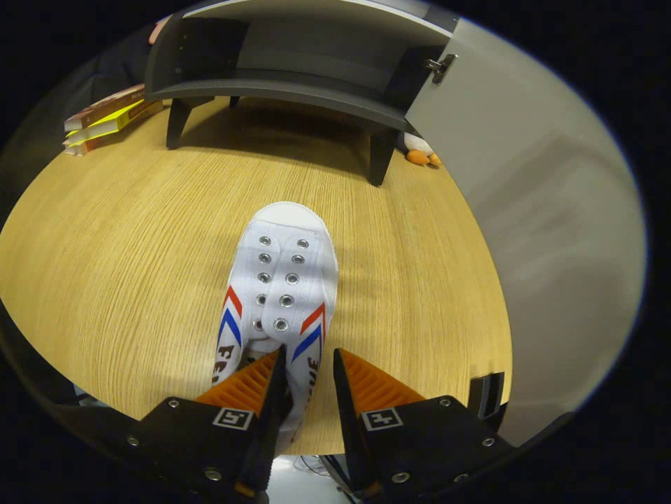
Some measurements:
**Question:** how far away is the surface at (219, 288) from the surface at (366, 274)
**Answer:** roughly 0.141 m

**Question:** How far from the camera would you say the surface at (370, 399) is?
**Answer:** roughly 0.085 m

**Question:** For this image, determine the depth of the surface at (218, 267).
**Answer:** roughly 0.186 m

